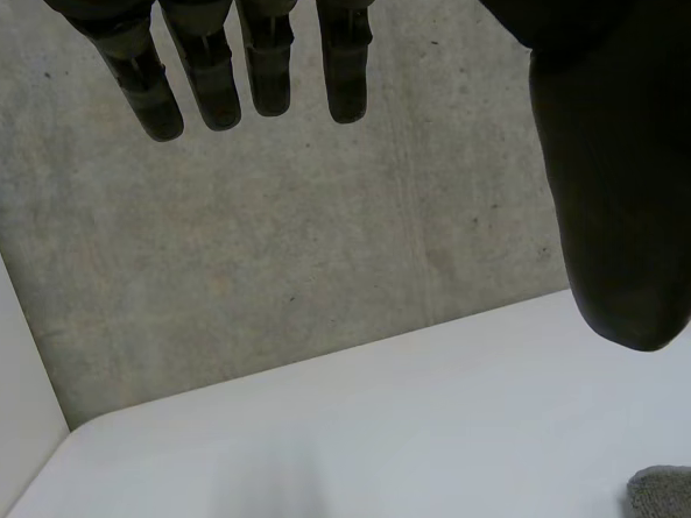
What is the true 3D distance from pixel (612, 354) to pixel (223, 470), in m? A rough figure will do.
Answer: It comes to 0.51 m.
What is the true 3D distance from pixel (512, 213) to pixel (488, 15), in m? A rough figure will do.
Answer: It comes to 0.30 m.
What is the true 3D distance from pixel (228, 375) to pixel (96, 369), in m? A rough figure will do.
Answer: It comes to 0.19 m.
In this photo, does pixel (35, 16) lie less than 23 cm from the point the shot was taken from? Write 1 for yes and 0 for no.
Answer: 0
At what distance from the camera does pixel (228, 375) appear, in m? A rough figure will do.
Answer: It's 0.70 m away.
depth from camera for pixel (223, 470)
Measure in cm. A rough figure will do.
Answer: The depth is 51 cm.
